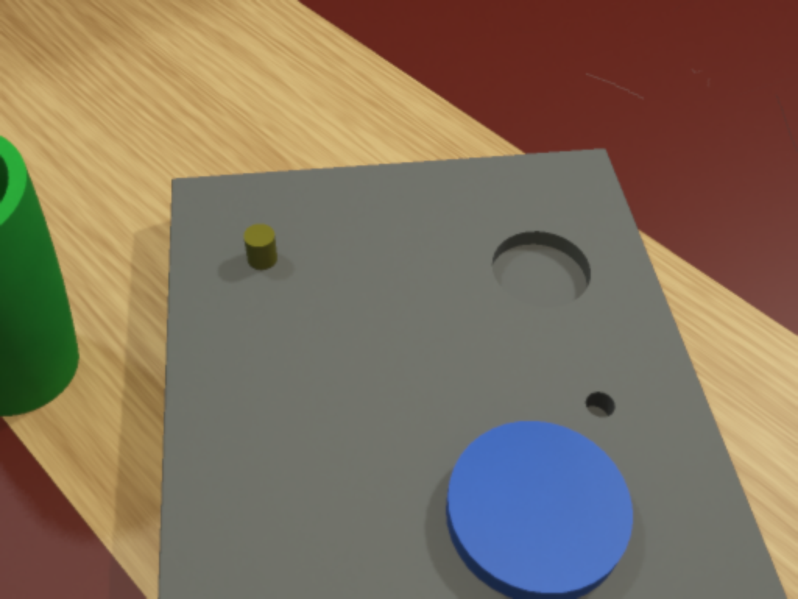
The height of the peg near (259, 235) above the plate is 0.4 inches.
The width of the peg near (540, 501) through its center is 1.8 inches.
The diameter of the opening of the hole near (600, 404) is 0.3 inches.
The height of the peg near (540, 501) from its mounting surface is 0.3 inches.
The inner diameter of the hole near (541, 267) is 1.2 inches.
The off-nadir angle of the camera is 38°.
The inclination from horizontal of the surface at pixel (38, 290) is 86°.
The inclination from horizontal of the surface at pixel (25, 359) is 84°.
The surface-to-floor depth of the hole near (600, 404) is 0.3 inches.
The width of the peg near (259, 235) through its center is 0.4 inches.
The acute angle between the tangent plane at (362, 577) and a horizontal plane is 0°.
